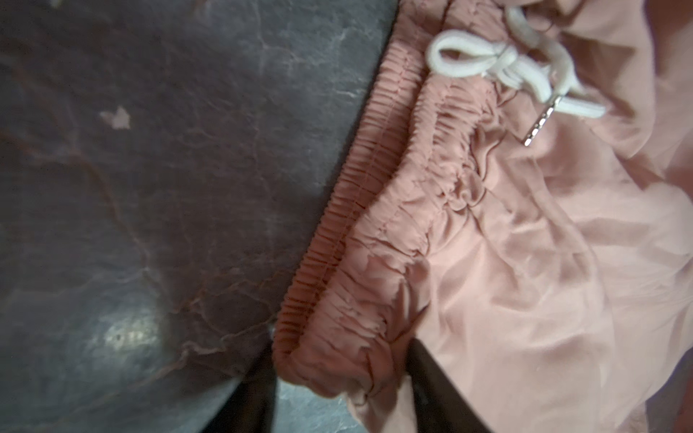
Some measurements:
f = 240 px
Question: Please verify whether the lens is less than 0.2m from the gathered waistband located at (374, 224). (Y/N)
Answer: Y

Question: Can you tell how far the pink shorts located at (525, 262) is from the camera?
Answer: About 0.127m

